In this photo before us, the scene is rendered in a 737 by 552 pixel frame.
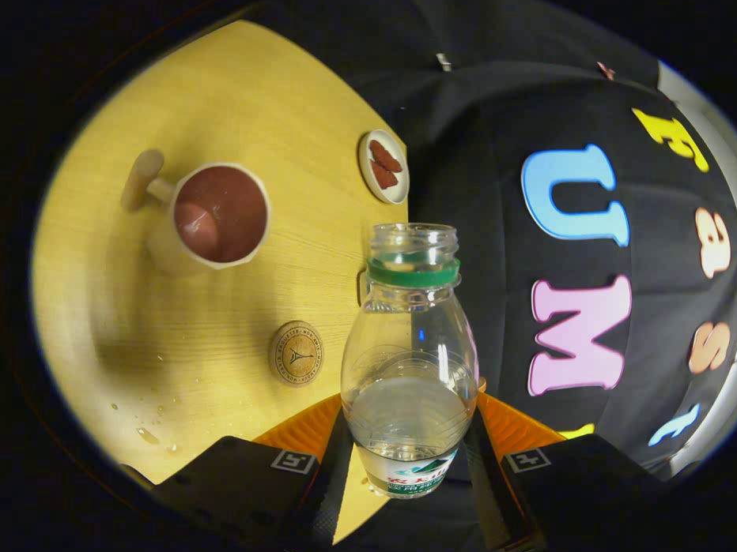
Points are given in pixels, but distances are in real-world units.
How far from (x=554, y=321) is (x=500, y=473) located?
630 millimetres

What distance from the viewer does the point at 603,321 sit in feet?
1.461

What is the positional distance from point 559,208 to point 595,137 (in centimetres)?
35.6

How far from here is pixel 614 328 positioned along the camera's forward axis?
42.7cm

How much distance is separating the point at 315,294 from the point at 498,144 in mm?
701

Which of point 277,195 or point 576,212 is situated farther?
point 576,212

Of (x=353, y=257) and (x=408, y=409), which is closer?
(x=408, y=409)

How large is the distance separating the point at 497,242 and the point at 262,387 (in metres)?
0.628

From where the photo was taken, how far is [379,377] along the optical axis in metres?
0.092

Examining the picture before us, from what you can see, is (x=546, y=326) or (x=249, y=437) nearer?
(x=249, y=437)

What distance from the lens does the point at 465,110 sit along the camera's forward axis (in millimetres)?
686

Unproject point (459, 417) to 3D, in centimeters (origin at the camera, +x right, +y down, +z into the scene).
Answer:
(3.6, 6.8, 8.8)

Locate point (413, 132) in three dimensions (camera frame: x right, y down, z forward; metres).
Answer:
(0.135, -0.592, 0.783)

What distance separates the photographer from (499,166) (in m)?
0.609

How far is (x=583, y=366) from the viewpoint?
1.518 feet

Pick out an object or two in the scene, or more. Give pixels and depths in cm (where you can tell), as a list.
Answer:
- cup (218, 217): 20.9 cm
- uncapped bottle (408, 363): 8.9 cm
- coaster (296, 353): 32.5 cm
- pale wooden table (254, 95)

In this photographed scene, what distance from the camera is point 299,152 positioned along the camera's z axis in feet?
1.238

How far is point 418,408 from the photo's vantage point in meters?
0.087
